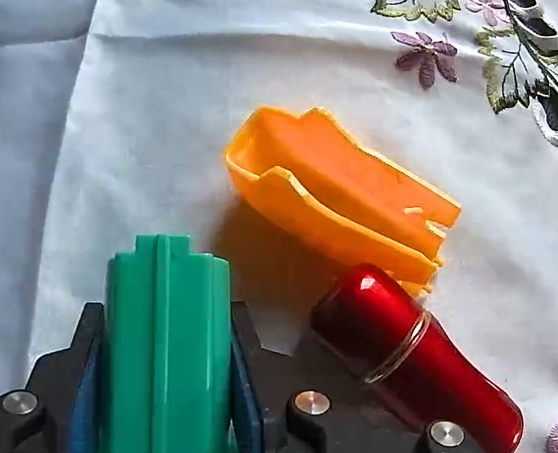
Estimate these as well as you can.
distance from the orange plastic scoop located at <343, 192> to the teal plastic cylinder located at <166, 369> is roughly 0.062 meters
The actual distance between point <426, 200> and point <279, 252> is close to 0.045 meters.
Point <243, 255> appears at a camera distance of 0.133 meters.
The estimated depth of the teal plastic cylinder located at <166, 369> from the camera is 0.085 meters.
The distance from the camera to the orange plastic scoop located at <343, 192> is 0.117 meters.
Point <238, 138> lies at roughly 0.126 meters from the camera.
